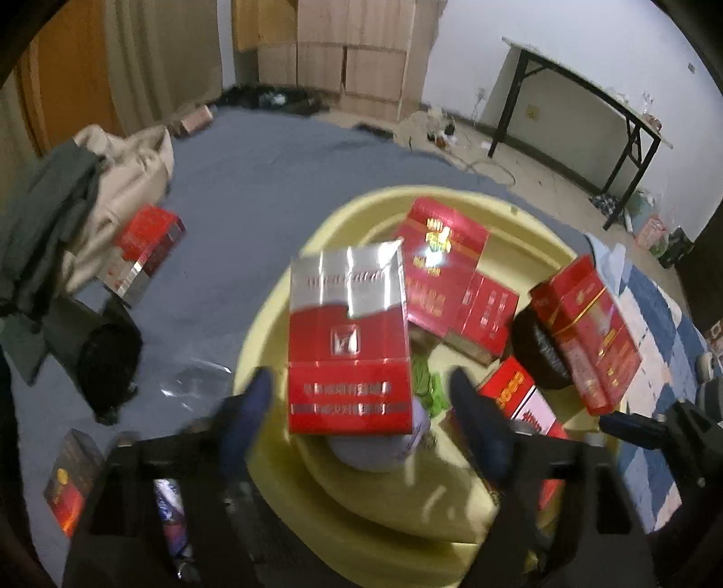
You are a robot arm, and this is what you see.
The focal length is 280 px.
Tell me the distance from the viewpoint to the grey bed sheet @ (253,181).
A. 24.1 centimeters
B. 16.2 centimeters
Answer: A. 24.1 centimeters
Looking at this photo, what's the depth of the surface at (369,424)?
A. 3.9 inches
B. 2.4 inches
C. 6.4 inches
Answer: A. 3.9 inches
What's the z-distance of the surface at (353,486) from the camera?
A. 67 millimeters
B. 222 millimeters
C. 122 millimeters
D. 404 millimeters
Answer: C. 122 millimeters
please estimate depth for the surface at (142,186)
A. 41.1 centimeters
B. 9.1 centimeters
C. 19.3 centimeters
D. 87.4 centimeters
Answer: C. 19.3 centimeters
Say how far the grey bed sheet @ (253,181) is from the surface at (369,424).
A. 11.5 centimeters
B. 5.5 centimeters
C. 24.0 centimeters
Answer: C. 24.0 centimeters
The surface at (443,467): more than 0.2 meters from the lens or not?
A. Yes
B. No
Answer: B. No
